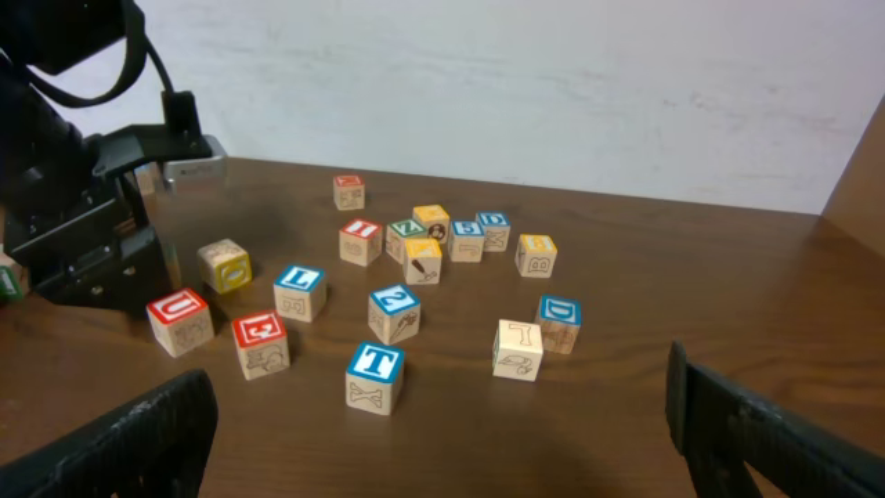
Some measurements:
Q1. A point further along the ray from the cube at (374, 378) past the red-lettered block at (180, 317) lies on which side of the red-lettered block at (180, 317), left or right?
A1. Left

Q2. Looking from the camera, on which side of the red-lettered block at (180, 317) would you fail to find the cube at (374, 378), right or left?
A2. Left

